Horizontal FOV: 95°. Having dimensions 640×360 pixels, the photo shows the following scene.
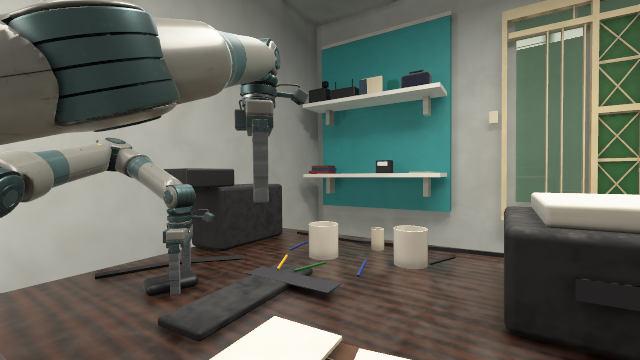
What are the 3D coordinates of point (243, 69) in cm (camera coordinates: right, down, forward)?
(-10.6, -15.3, 40.6)

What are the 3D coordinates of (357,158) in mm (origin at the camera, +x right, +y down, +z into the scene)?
(437, -250, 3414)

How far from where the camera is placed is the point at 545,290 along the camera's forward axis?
562mm

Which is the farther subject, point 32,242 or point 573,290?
point 32,242

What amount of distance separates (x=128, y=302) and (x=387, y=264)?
80.8 cm

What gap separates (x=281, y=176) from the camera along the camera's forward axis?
126.81 inches

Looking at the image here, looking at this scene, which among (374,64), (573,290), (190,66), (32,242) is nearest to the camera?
(190,66)

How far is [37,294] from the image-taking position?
829mm

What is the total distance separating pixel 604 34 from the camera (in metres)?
2.317

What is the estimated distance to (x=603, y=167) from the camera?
7.671 feet

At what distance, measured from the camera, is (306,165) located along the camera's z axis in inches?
142.84

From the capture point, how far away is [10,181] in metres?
0.586

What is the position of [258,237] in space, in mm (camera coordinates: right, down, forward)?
(-302, 282, 1439)

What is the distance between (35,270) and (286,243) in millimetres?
1340

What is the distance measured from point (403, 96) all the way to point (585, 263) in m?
2.532

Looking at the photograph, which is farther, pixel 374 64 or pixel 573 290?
pixel 374 64

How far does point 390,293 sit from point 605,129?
8.731ft

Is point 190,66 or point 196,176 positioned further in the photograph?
point 196,176

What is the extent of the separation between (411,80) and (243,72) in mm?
2597

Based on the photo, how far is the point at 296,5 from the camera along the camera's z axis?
332.5cm

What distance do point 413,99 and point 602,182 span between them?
1.675 m

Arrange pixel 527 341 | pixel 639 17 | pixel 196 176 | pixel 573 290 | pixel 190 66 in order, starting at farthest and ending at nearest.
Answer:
1. pixel 639 17
2. pixel 196 176
3. pixel 527 341
4. pixel 573 290
5. pixel 190 66

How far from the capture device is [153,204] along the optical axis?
80.51 inches
